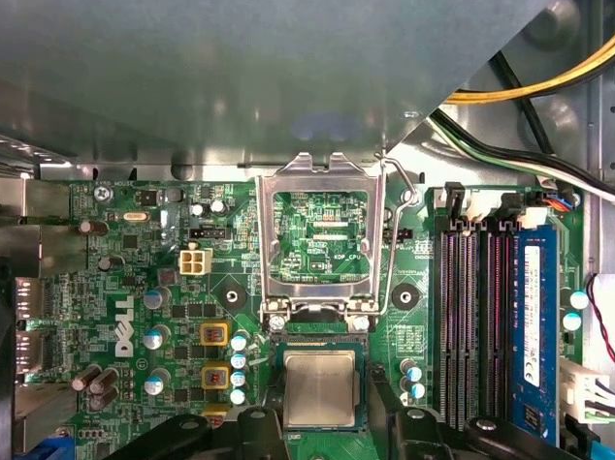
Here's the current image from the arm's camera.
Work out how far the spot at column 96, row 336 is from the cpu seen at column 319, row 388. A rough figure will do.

4 in.

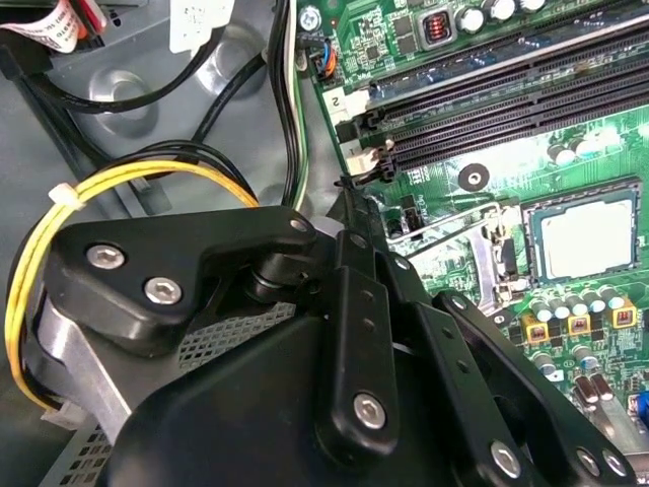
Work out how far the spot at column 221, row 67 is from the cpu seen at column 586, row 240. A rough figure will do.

6 in.

